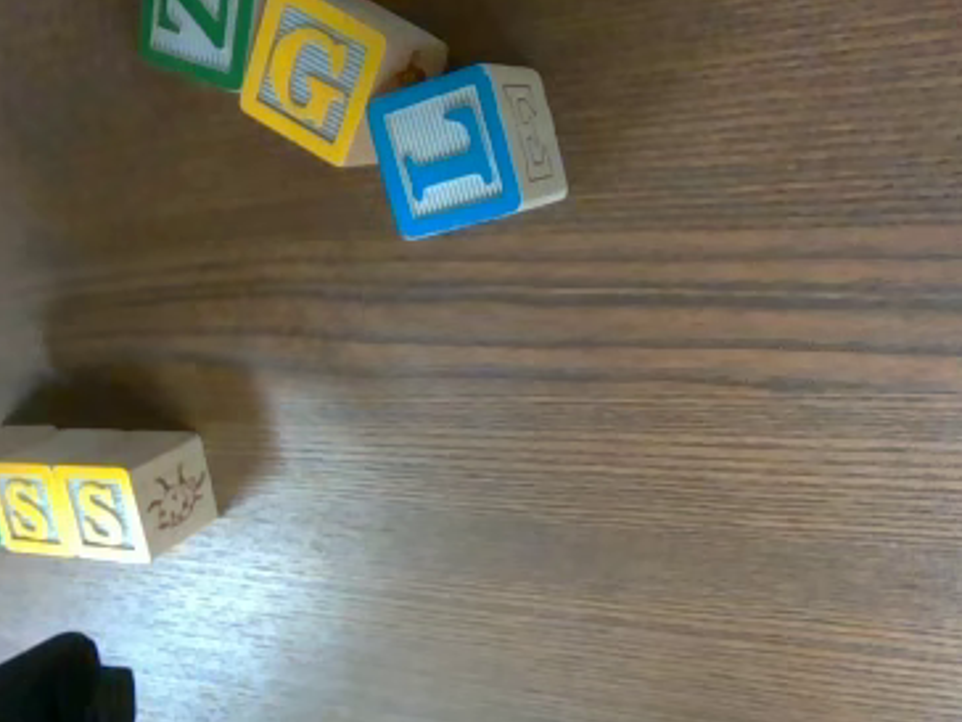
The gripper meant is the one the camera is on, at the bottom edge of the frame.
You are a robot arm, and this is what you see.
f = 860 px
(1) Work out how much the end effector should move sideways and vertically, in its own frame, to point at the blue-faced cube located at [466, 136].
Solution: 1.3 centimeters to the left and 4.3 centimeters up.
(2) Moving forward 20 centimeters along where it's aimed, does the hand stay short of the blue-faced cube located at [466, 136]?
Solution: No.
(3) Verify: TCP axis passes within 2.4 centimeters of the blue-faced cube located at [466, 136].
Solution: No.
